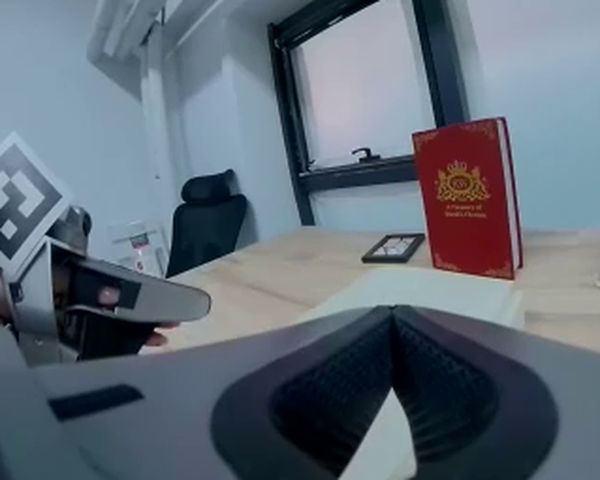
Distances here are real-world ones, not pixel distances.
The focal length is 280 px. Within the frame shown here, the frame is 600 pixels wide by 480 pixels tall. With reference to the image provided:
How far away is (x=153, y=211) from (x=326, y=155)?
1.393 metres

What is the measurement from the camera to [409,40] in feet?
2.891

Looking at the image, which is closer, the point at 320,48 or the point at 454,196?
the point at 454,196

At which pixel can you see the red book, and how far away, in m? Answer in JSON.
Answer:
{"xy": [469, 196], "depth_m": 0.404}

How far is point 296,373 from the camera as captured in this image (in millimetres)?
71

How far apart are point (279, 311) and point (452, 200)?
37.2cm

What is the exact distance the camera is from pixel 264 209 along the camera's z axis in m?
1.454

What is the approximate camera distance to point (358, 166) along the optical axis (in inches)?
48.80

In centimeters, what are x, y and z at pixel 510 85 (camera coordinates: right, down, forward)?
(69.2, -50.0, 67.7)

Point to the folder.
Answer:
(437, 294)

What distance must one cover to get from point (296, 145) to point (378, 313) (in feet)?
4.827

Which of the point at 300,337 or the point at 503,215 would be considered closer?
the point at 300,337

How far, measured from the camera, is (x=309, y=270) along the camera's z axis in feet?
2.339

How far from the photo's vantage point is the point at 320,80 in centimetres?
127.7

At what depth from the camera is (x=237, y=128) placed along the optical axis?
1.333 m

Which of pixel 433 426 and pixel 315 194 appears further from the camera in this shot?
pixel 315 194

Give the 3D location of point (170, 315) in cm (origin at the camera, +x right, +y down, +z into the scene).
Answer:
(-9.1, 5.4, 20.7)

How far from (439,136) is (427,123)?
671 mm

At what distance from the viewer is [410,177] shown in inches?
41.82
